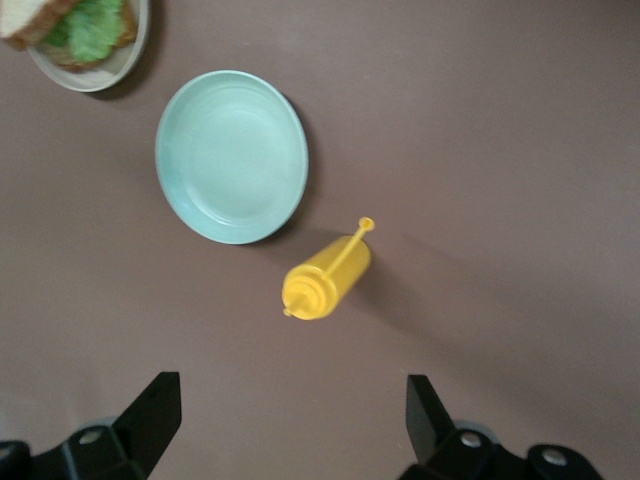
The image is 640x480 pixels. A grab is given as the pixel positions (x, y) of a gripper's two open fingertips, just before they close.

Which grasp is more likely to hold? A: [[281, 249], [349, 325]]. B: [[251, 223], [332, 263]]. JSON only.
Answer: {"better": "A", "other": "slips"}

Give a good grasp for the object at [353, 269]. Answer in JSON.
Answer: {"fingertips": [[278, 260], [360, 305]]}

